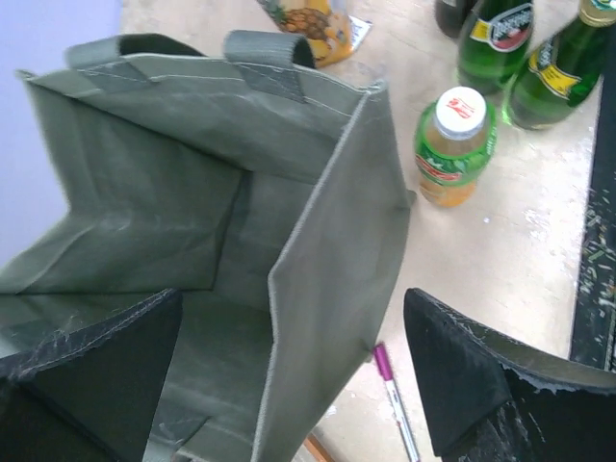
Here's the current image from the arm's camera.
Q1. Give me the range from the camera to the point at [281, 24].
A1. 41.3 cm

Q2. Is the point at [169, 395] in front of the point at [341, 401], as seen from the camera? True or false?
A2. true

Q3. Give me the direct distance from the point at [341, 401] to the point at [274, 256].
A3. 20.3 cm

